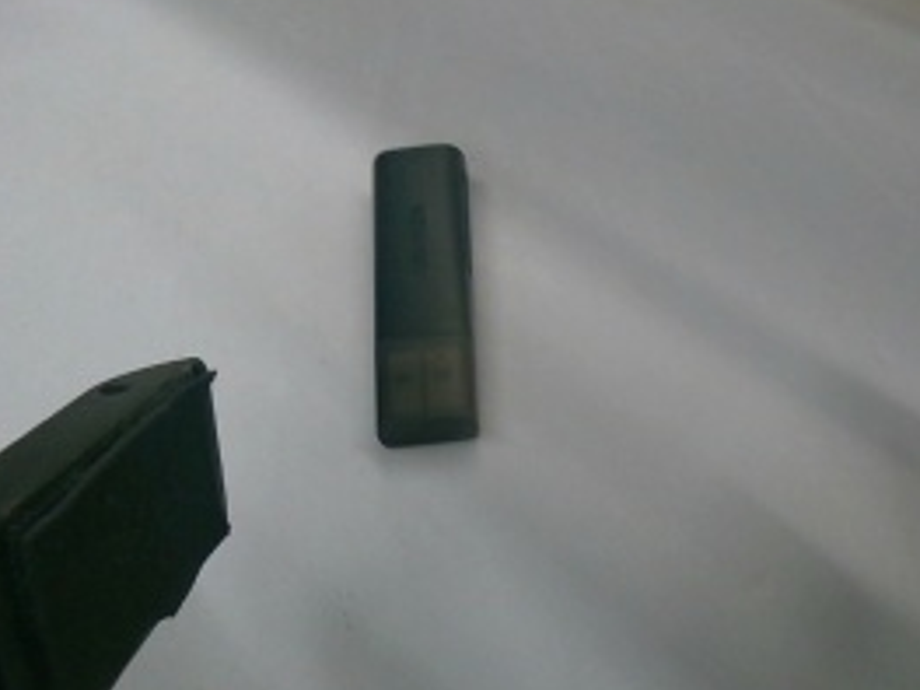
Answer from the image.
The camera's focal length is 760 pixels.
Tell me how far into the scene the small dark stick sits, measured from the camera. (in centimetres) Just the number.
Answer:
13.0
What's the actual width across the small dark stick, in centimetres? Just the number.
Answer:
1.6
